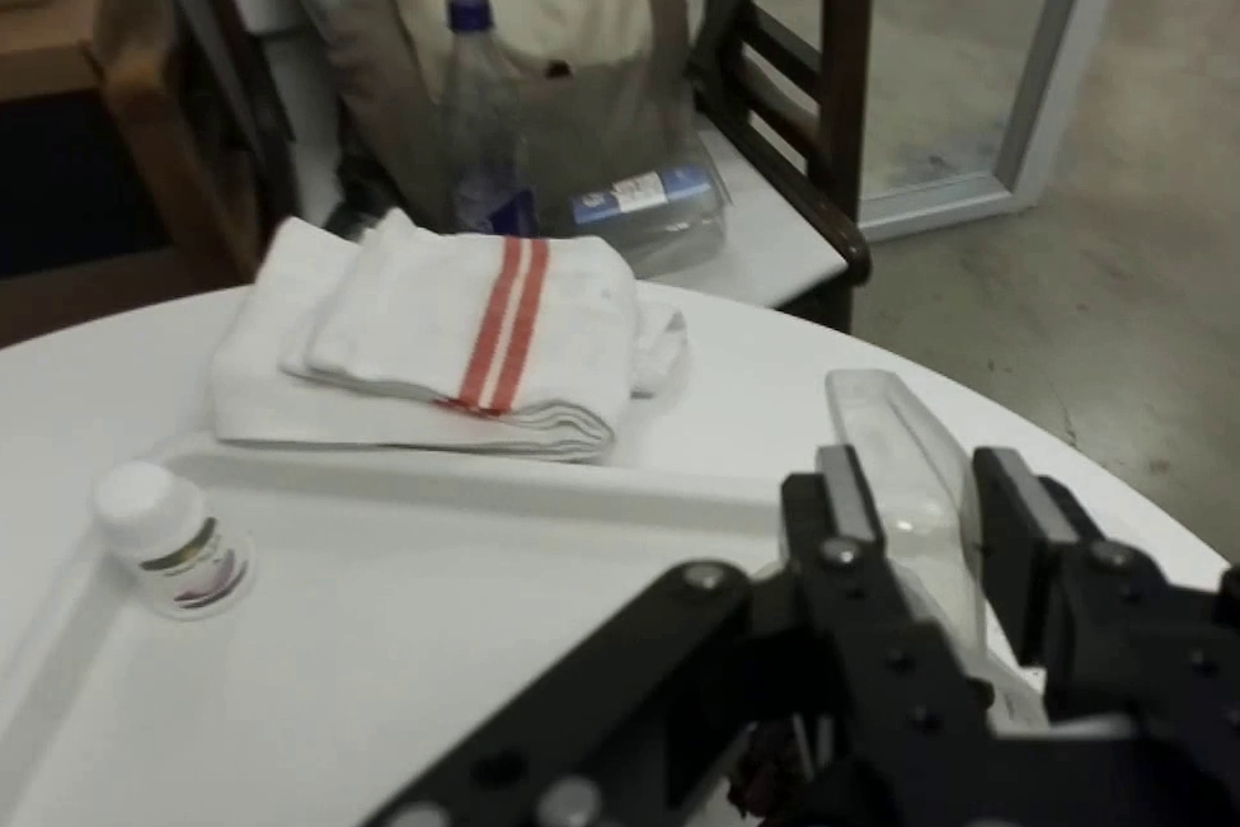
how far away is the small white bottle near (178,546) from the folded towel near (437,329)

The segment joining the folded towel and the small white bottle has a length of 14.3 cm.

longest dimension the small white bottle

A ruler laid along the small white bottle would read about 7.2 cm.

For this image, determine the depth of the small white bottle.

Relative to the camera, the small white bottle sits at a depth of 37.7 cm.

